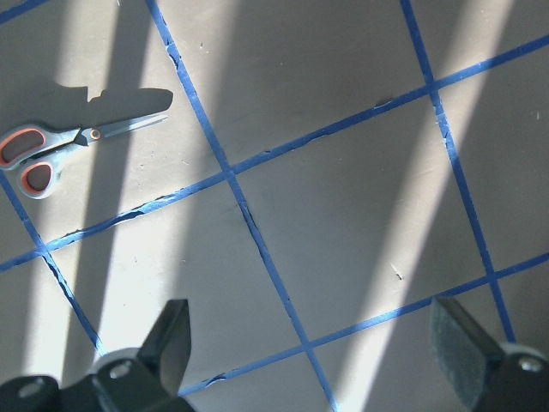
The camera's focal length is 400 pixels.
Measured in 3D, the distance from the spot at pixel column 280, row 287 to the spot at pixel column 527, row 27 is 15.2 in.
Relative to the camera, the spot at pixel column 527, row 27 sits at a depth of 16.2 in.
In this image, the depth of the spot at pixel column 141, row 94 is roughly 16.8 in.
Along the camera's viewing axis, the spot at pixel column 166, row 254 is 18.4 in out.
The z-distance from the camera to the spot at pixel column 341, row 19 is 16.1 in.
